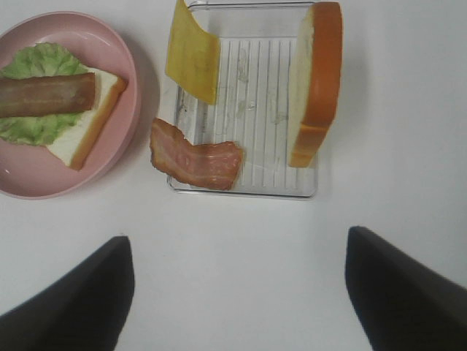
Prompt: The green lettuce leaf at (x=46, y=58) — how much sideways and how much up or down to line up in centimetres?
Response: left: 19.3 cm and up: 3.5 cm

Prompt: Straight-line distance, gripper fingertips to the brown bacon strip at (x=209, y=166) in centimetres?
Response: about 24.3 cm

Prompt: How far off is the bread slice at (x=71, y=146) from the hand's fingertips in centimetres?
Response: about 30.4 cm

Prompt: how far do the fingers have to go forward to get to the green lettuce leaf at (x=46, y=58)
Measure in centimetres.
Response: about 31.0 cm

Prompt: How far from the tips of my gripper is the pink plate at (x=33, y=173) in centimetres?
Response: about 34.4 cm

